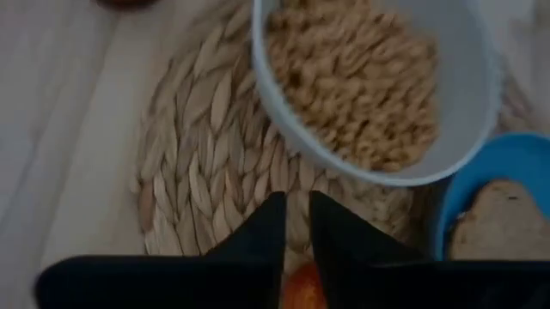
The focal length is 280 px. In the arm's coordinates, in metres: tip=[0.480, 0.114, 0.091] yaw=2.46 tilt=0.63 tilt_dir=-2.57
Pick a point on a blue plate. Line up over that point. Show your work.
Blue plate: at (512, 158)
Going straight down, the gripper lands at: (265, 214)
Gap right in the image ~ 0.207 m
Gap up in the image ~ 0.046 m
Image right, in the arm's axes = (cos(yaw), sin(yaw)) = (cos(2.46), sin(2.46)) = (-0.777, 0.630)
Image up, in the arm's axes = (-sin(yaw), cos(yaw)) = (-0.630, -0.777)
Move = gap right * image right + gap up * image up = 0.207 * (-0.777, 0.630) + 0.046 * (-0.630, -0.777) = (-0.190, 0.095) m
Target = tip + move = (0.480, 0.114) + (-0.190, 0.095) = (0.290, 0.209) m
Distance to move = sqrt((-0.190)**2 + 0.095**2) = 0.212 m
Lined up already (within 0.02 m)? 0.212 >= 0.02, so no
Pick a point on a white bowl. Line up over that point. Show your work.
White bowl: at (448, 20)
Going straight down, the gripper lands at: (265, 214)
Gap right in the image ~ 0.101 m
Gap up in the image ~ 0.114 m
Image right, in the arm's axes = (cos(yaw), sin(yaw)) = (cos(2.46), sin(2.46)) = (-0.777, 0.630)
Image up, in the arm's axes = (-sin(yaw), cos(yaw)) = (-0.630, -0.777)
Move = gap right * image right + gap up * image up = 0.101 * (-0.777, 0.630) + 0.114 * (-0.630, -0.777) = (-0.150, -0.025) m
Target = tip + move = (0.480, 0.114) + (-0.150, -0.025) = (0.330, 0.089) m
Distance to move = sqrt((-0.150)**2 + (-0.025)**2) = 0.152 m
Lined up already (within 0.02 m)? 0.152 >= 0.02, so no
